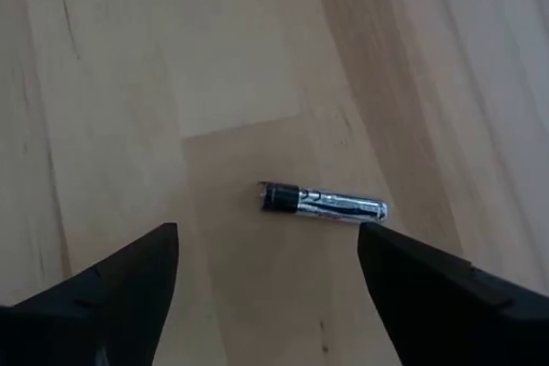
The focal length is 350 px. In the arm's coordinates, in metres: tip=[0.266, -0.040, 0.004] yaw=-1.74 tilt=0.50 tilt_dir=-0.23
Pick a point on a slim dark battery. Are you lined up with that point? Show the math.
Slim dark battery: pixel (324, 204)
Where the gripper would land: (260, 233)
Error right in the picture ≈ 0.022 m
Error up in the picture ≈ 0.010 m
Picture right, in the arm's axes = (cos(yaw), sin(yaw)) = (cos(-1.74), sin(-1.74)) = (-0.168, -0.986)
Picture up, in the arm's axes = (-sin(yaw), cos(yaw)) = (0.986, -0.168)
Move = error right · picture right + error up · picture up = 0.022 · (-0.168, -0.986) + 0.010 · (0.986, -0.168) = (0.006, -0.023) m
Goal = tip + move = (0.266, -0.040) + (0.006, -0.023) = (0.272, -0.063) m
Distance to move = √(0.006² + (-0.023)²) = 0.024 m
Lined up (within 0.02 m)? 0.024 ≥ 0.02, so no
